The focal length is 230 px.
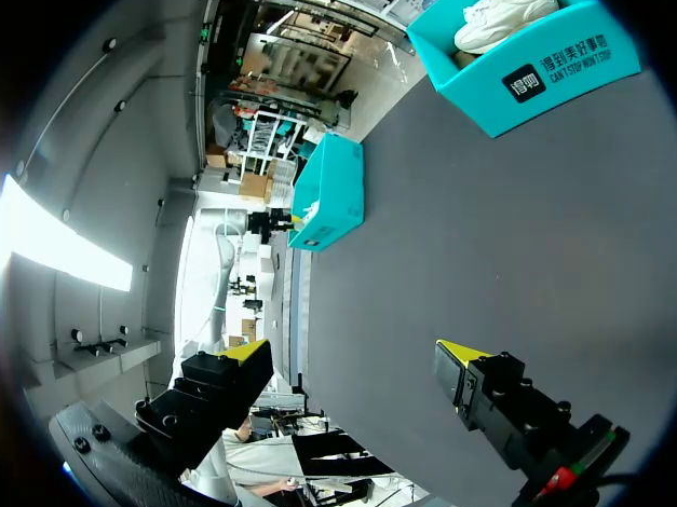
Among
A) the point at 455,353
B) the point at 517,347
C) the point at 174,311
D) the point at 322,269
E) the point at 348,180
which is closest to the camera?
the point at 455,353

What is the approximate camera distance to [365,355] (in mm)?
540

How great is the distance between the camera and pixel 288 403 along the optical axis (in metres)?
1.974

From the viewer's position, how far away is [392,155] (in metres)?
0.551

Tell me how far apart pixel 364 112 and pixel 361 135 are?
42.2 centimetres

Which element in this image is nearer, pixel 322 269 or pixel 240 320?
pixel 322 269

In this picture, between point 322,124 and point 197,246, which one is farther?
point 197,246

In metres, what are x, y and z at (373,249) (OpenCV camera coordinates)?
(0.089, -0.010, 0.581)

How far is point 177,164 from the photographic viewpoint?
3.792 m

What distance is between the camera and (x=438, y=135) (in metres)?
0.397

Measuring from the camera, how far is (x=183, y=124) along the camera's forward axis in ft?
9.282

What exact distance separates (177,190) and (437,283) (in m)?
5.727

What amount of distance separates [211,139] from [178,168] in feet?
3.219

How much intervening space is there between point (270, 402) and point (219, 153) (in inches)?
181.58

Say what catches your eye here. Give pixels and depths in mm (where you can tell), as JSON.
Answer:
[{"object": "white shoe", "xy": [501, 17]}, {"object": "dark desk", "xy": [513, 245], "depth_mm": 244}, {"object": "teal shoebox", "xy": [533, 72]}]

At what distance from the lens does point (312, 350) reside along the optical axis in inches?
35.61

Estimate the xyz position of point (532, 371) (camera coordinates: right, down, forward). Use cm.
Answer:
(24.3, 14.9, 17.7)

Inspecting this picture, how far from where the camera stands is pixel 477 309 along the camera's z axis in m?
0.284
